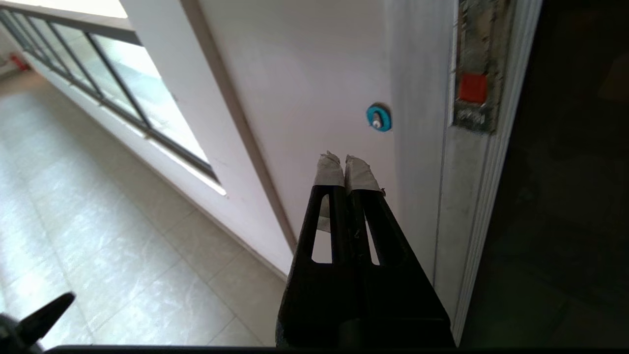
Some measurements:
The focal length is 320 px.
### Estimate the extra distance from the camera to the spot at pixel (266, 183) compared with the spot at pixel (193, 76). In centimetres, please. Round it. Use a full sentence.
The depth gap between the spot at pixel (193, 76) and the farther spot at pixel (266, 183) is 17 centimeters.

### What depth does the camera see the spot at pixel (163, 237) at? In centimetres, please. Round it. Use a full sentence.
The distance between the lens and the spot at pixel (163, 237) is 214 centimeters.

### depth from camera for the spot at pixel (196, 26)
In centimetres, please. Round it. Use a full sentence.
From the lens, the spot at pixel (196, 26) is about 71 centimeters away.

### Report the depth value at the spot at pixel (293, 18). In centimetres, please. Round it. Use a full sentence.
The spot at pixel (293, 18) is at a depth of 52 centimeters.

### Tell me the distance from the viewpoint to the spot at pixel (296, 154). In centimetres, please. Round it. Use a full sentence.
From the lens, the spot at pixel (296, 154) is about 79 centimeters away.

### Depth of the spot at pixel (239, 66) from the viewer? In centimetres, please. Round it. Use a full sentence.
The photo places the spot at pixel (239, 66) at a depth of 73 centimeters.

